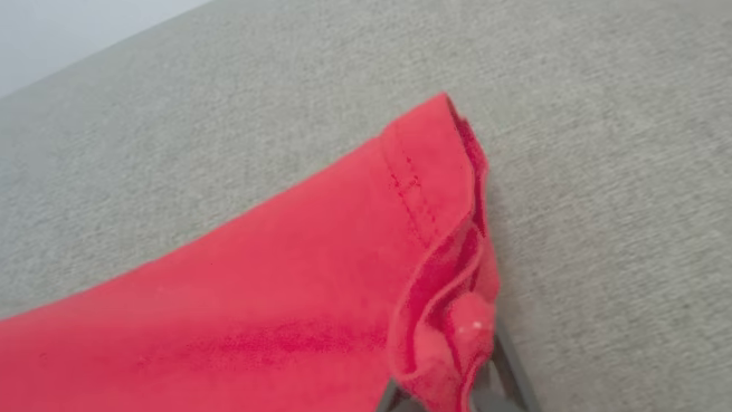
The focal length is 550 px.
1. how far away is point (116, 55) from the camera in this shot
Roughly 356 millimeters.
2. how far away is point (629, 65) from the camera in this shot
Roughly 174 millimeters.
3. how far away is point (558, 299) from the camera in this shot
Roughly 127 millimeters.
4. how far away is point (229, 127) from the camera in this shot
Roughly 235 millimeters.
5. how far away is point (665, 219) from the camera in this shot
Roughly 130 millimeters.
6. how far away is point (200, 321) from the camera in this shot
Roughly 156 millimeters.
